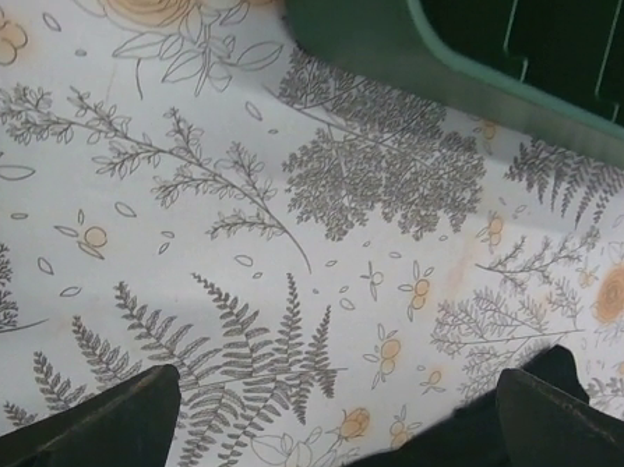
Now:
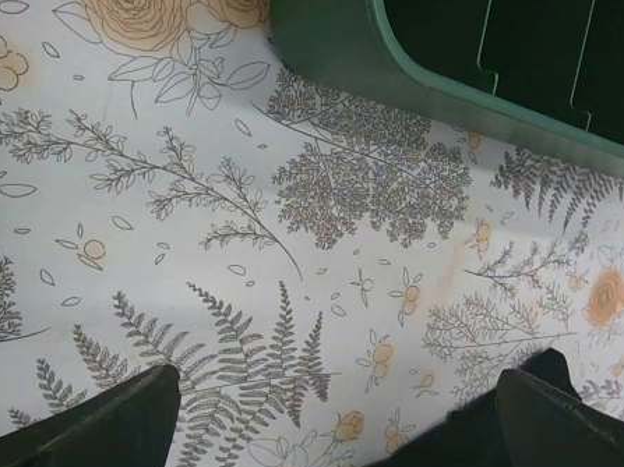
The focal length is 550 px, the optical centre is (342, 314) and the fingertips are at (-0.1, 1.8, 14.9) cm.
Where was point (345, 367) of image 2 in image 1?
[352, 363]
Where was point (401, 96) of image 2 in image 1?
[419, 81]
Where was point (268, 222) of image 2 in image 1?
[277, 211]
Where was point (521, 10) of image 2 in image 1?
out of view
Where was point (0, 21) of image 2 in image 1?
out of view
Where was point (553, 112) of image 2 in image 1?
[580, 102]
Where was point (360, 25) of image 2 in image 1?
[384, 1]
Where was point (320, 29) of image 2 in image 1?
[341, 6]
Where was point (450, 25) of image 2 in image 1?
[476, 7]
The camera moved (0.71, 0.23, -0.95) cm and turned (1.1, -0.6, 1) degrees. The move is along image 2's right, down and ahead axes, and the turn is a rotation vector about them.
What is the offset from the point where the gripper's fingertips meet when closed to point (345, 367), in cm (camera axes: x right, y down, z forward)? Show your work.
Same point in image 1: (352, 363)
Lens distortion: small
Without the rotation = (352, 363) rotated by (-1.1, 0.6, -1) degrees = (359, 373)
Shift in x = 359 - 345 = 14 px
Pixels from centre = 359 - 342 = 17 px
Depth = (focal length * move right - pixels from centre * move ahead) / shift = (550 * 0.71 - 17 * (-0.95)) / 14 = (390.5 - (-16.15)) / 14 = 406.65 / 14 = 29.0 cm
Right of the camera = (x - centre x) * depth / focal length = (345 - 342) * 29.0 / 550 = 0.2 cm
Down from the camera = (y - centre y) * depth / focal length = (367 - 314) * 29.0 / 550 = 2.8 cm
From the fingertips = (right, down, depth) - fingertips = (0.2, 2.8, 29.0) - (-0.1, 1.8, 14.9) = (0.3, 1.0, 14.1) cm
Between the fingers? no
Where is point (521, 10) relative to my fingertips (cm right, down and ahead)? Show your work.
Same point in image 1: out of view, so can't triangulate
Estimated depth: about 24.9 cm
Right of the camera: about 8.2 cm
Down from the camera: about -14.0 cm
From the fingertips = (right, down, depth) - fingertips = (8.2, -14.0, 24.9) - (-0.1, 1.8, 14.9) = (8.3, -15.8, 10.0) cm
Between the fingers? no
